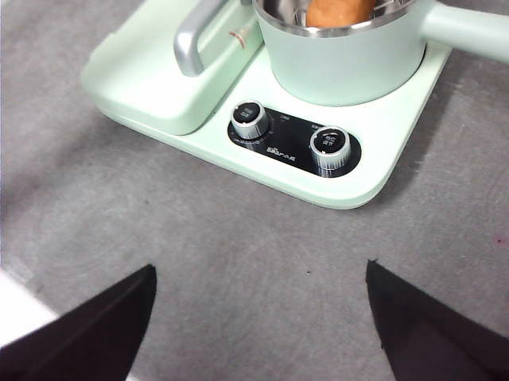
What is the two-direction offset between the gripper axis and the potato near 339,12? 2 inches right and 4 inches up
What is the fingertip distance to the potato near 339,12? 10 inches
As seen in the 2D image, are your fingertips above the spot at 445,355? yes
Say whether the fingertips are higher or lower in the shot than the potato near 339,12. lower
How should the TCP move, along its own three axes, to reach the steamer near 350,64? 3 inches right, 2 inches up and 8 inches forward
